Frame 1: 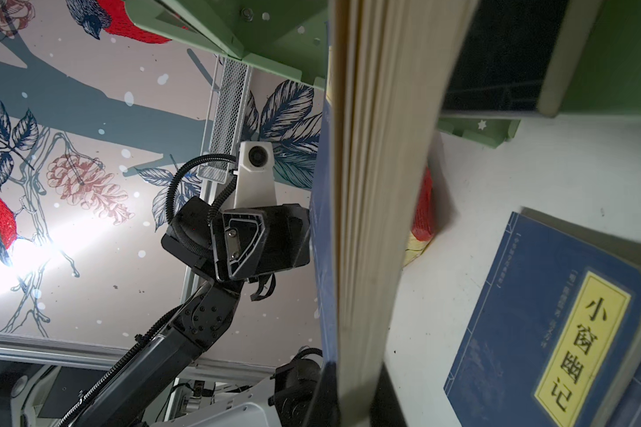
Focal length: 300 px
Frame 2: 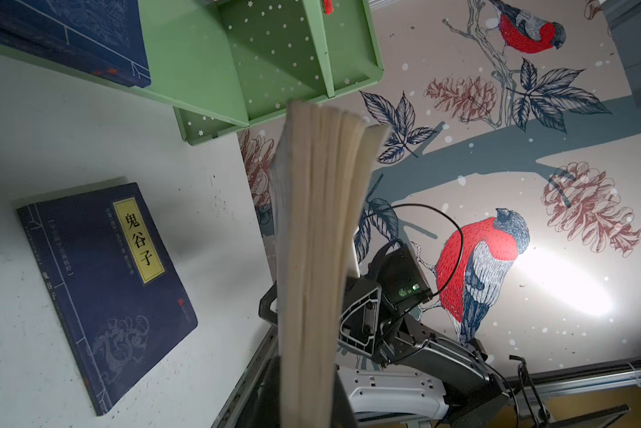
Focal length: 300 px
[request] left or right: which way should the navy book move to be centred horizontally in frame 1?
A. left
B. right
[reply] A
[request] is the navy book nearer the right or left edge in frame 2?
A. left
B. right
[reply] A
